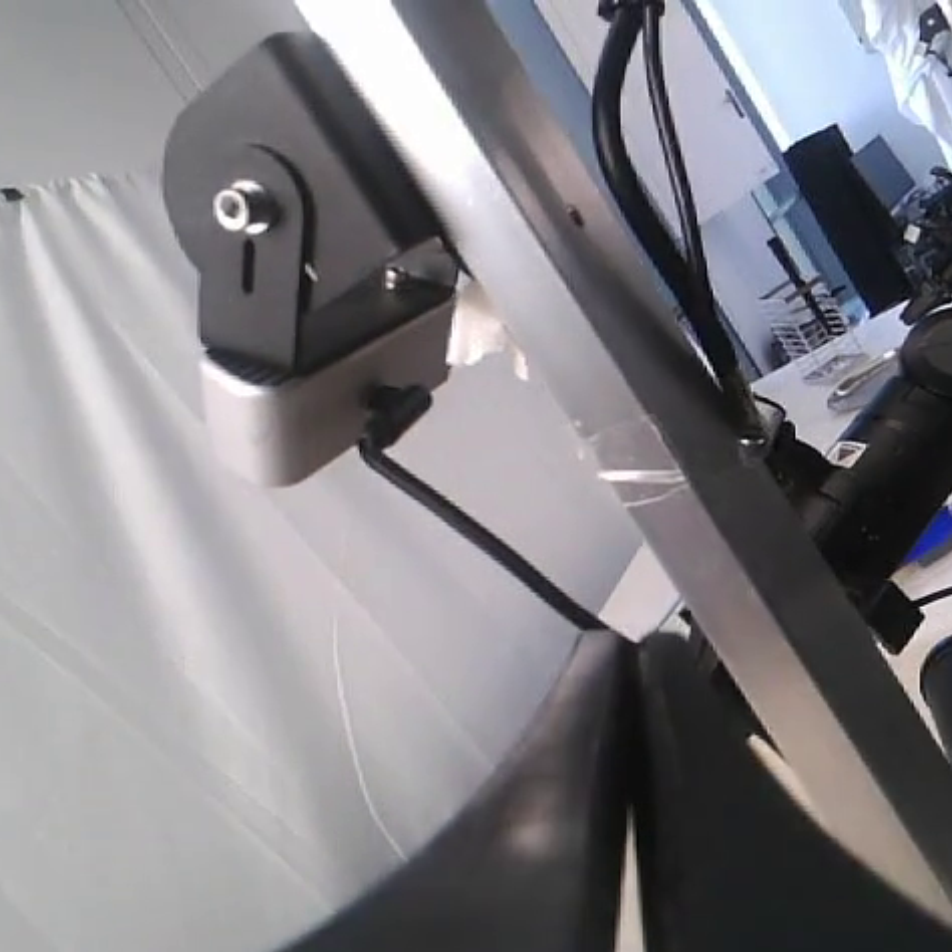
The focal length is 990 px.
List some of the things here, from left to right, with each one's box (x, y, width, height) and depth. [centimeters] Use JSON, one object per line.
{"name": "black monitor", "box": [785, 125, 127, 190], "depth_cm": 510.8}
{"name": "black monitor", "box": [854, 137, 62, 74], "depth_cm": 497.4}

